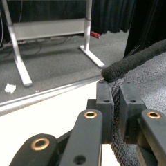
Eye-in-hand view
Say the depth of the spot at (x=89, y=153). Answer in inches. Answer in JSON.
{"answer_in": 1.9}

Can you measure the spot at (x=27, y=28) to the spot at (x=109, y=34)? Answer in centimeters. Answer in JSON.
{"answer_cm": 127.8}

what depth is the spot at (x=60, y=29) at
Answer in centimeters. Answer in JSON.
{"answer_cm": 153.2}

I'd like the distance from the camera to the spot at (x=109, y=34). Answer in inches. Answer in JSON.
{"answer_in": 89.0}

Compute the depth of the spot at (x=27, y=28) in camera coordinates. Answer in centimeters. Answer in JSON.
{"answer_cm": 138.8}

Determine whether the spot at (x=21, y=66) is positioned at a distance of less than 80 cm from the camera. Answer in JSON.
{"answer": false}

